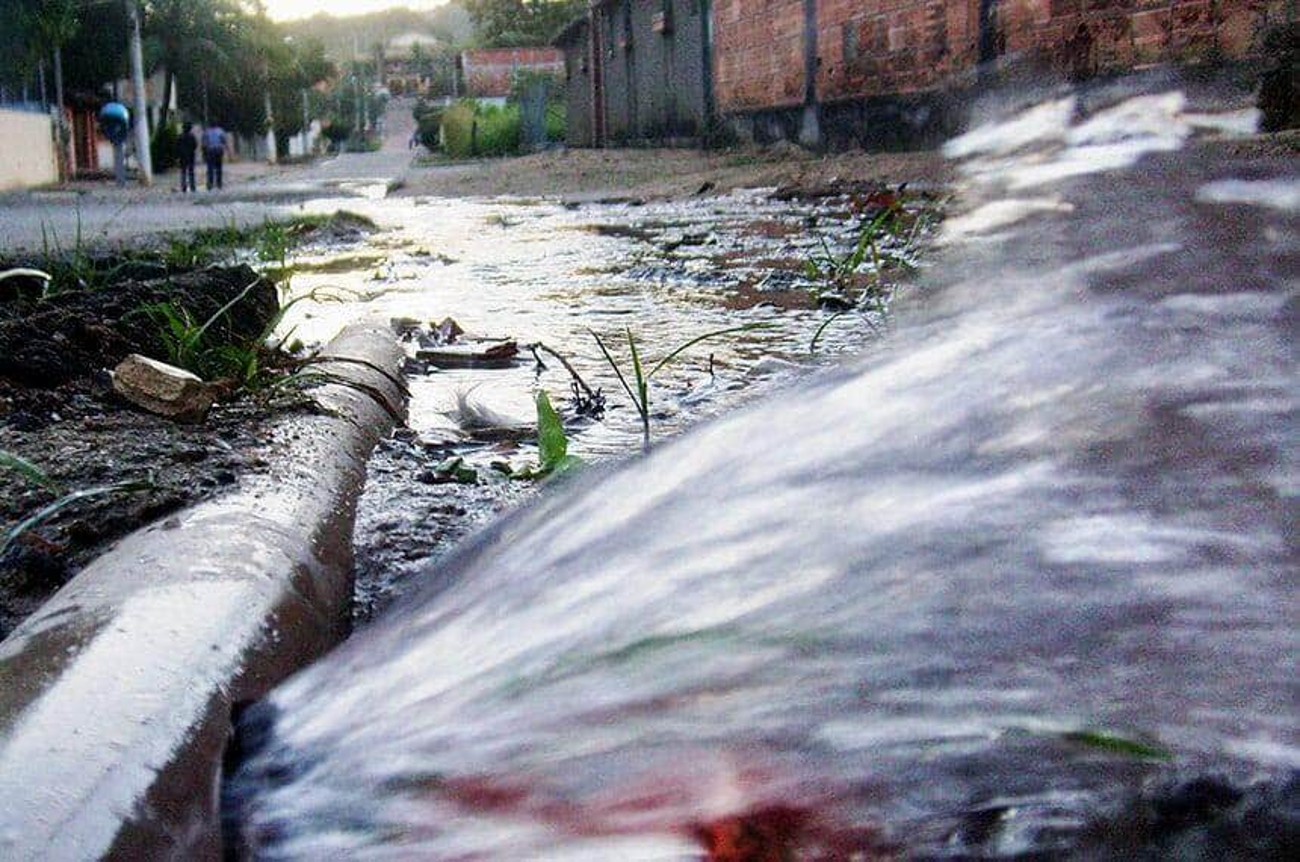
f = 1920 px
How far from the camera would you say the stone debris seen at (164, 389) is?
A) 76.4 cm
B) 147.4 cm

B

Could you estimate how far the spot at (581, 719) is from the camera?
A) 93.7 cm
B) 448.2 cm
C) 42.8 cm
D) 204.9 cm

A

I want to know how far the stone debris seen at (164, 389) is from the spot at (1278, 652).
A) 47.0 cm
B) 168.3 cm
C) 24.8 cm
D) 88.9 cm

D

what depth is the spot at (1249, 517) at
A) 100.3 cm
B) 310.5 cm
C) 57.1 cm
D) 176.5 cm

A

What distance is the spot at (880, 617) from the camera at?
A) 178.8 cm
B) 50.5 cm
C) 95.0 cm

C

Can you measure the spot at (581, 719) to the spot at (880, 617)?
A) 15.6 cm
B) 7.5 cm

A

